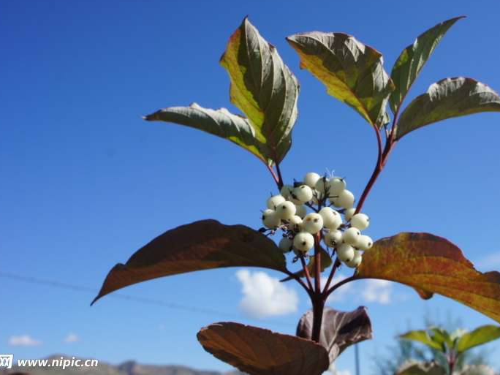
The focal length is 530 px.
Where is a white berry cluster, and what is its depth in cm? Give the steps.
Location: (318, 218)
Edge pixels: (268, 198), (372, 240)
Apparent size = √((372 - 268)² + (240 - 198)²) = 112 px
True size ≈ 4.7 cm
Depth = focal length · true size / apparent size = 530 · 4.7 / 112 = 22.2 cm
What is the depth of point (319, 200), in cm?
23.8
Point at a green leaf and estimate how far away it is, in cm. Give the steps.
Location: (195, 254)
Edge pixels: (110, 270), (273, 242)
Apparent size = √((273 - 110)² + (270 - 242)²) = 165 px
True size ≈ 6.7 cm
Depth = focal length · true size / apparent size = 530 · 6.7 / 165 = 21.5 cm
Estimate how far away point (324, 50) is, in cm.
23.0
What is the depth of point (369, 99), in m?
0.247
